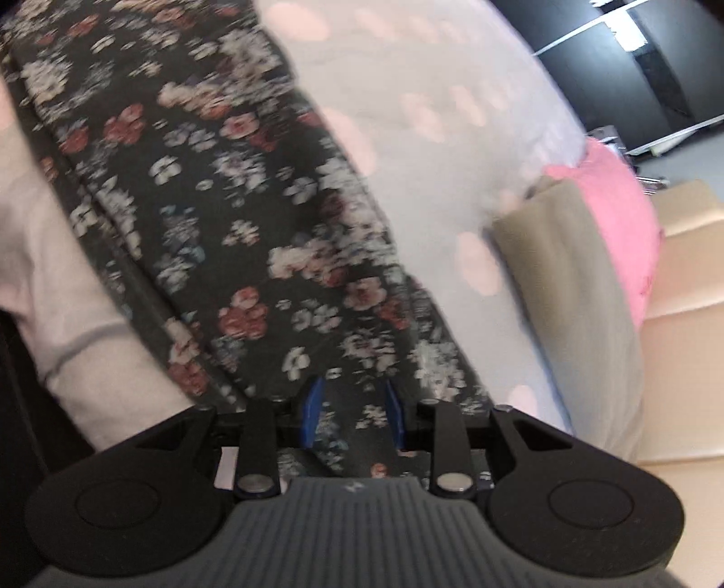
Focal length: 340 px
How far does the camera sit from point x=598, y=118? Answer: 1533 mm
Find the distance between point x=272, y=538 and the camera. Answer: 43 mm
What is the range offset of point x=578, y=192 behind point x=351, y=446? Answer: 145 mm
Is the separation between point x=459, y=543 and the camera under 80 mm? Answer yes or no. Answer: yes
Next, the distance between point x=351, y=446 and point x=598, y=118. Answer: 2403 mm
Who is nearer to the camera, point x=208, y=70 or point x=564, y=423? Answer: point x=208, y=70
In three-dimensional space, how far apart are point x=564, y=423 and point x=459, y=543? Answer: 427 mm
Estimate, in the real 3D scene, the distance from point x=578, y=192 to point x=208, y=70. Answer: 420 mm
